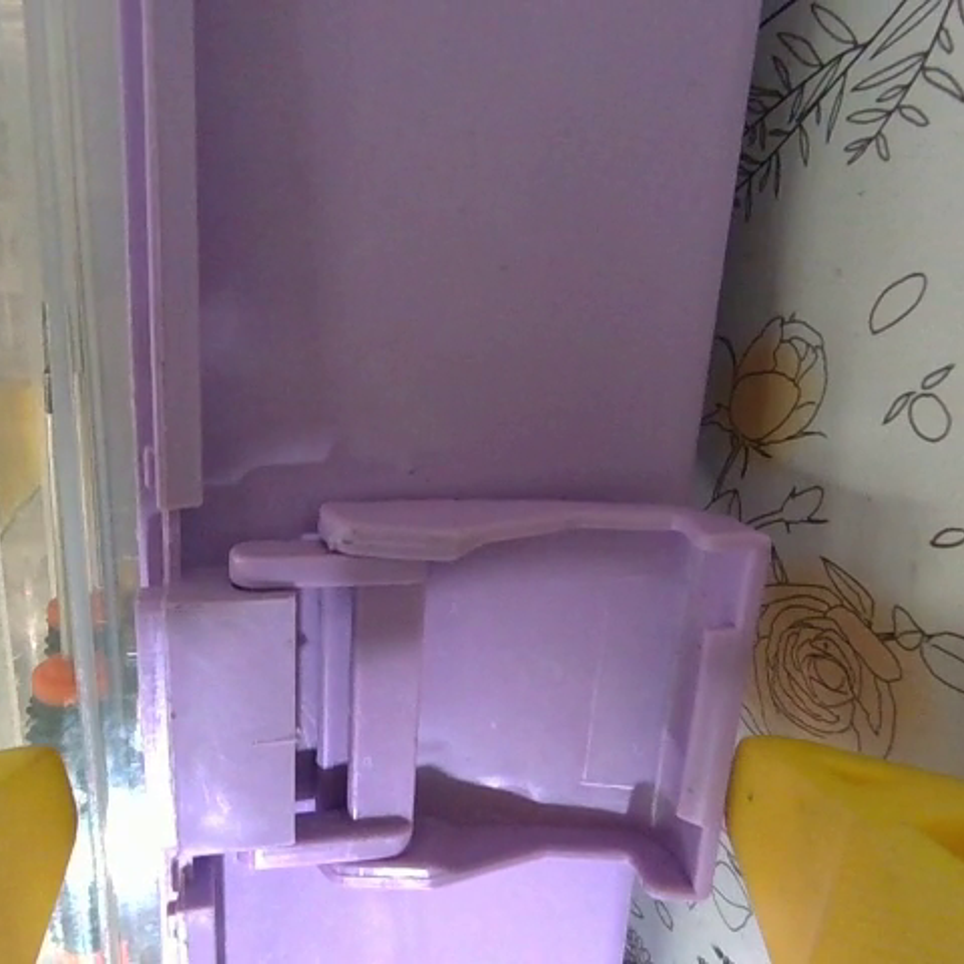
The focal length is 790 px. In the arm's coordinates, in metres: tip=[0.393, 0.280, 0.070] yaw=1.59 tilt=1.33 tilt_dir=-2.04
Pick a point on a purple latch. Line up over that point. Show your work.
Purple latch: at (487, 683)
Going straight down, the gripper lands at: (401, 780)
Offset right in the image ≈ 0.004 m
Offset up in the image ≈ 0.011 m
Image right, in the arm's axes = (cos(yaw), sin(yaw)) = (cos(1.59), sin(1.59)) = (-0.019, 1.000)
Image up, in the arm's axes = (-sin(yaw), cos(yaw)) = (-1.000, -0.019)
Move = offset right · image right + offset up · image up = 0.004 · (-0.019, 1.000) + 0.011 · (-1.000, -0.019) = (-0.011, 0.004) m
Target = tip + move = (0.393, 0.280) + (-0.011, 0.004) = (0.382, 0.284) m
Distance to move = √((-0.011)² + 0.004²) = 0.012 m
Lined up already (within 0.02 m)? 0.012 < 0.02, so yes
